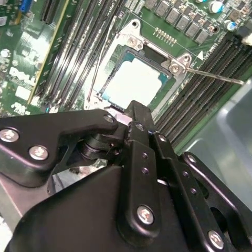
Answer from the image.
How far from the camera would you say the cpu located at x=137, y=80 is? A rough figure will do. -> The cpu located at x=137, y=80 sits about 8 inches away.
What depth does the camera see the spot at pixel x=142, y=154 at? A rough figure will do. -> The depth is 4 inches.
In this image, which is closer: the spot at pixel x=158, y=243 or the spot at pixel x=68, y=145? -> The spot at pixel x=158, y=243 is closer.
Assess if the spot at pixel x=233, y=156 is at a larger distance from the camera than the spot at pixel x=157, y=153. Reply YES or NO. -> YES.
